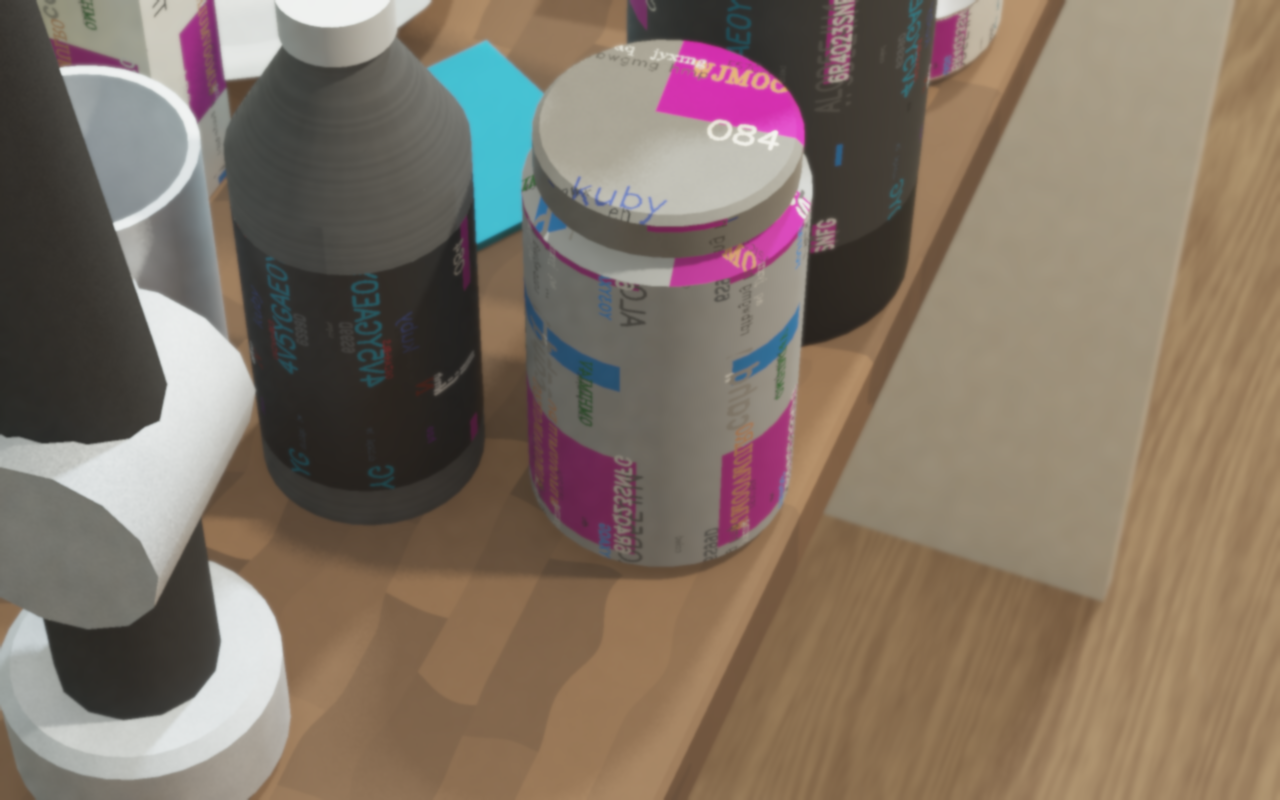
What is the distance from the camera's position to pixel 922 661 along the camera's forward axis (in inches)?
71.22

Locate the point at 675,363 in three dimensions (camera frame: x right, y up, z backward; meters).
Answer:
(0.009, 0.009, -0.730)

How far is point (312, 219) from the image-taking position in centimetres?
72.1

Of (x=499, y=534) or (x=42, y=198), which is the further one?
(x=499, y=534)

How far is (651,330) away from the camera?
28.41 inches

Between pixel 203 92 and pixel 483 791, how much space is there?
24.8cm

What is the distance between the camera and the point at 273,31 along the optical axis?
94.5 cm

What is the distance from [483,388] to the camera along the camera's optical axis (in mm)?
844

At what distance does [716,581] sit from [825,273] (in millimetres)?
101

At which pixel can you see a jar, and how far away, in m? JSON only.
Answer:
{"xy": [664, 300], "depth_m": 0.713}

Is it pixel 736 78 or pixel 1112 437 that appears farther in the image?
pixel 1112 437

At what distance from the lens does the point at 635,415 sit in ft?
2.45

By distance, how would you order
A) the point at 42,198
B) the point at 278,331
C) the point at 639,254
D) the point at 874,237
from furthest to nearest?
the point at 874,237, the point at 278,331, the point at 639,254, the point at 42,198

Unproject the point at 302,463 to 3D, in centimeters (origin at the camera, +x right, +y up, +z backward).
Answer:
(-9.4, -1.8, -79.6)

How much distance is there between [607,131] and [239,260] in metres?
0.11

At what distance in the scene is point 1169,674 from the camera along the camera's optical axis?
1.80 metres

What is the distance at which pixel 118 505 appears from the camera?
64.2cm

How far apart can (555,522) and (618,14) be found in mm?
228
